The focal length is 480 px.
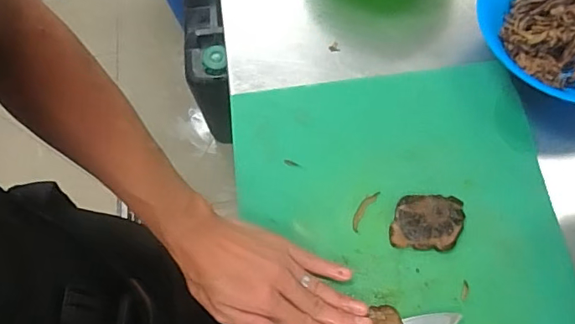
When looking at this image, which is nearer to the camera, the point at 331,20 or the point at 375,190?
the point at 375,190

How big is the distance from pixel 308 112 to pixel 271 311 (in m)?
0.22

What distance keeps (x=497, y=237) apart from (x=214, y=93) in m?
0.93

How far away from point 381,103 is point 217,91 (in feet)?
2.51

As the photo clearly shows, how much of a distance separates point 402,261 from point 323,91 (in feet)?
0.67

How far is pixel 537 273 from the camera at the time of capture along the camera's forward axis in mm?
447

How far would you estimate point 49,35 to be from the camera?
349mm

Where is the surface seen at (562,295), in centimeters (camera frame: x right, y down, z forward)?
(25.0, 12.1, 43.8)

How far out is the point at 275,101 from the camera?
540 millimetres

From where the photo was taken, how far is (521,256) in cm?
45.3

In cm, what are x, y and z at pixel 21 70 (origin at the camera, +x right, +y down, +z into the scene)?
(-19.0, -6.6, 34.4)

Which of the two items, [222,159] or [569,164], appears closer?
[569,164]

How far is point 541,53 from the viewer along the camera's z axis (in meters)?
0.51

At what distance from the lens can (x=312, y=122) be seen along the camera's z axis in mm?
526

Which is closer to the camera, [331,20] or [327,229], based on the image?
[327,229]

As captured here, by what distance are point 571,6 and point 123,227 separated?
1.867ft

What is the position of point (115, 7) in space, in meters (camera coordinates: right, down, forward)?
(-0.613, -0.550, 1.709)

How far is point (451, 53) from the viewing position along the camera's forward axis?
554 mm

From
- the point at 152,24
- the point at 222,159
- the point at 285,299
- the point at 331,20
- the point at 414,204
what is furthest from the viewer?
the point at 152,24

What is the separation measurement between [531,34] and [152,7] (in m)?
1.43

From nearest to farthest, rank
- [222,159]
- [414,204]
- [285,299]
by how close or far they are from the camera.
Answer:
[285,299] < [414,204] < [222,159]

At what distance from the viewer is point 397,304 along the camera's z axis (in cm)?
44.6

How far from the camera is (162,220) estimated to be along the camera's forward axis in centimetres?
42.4
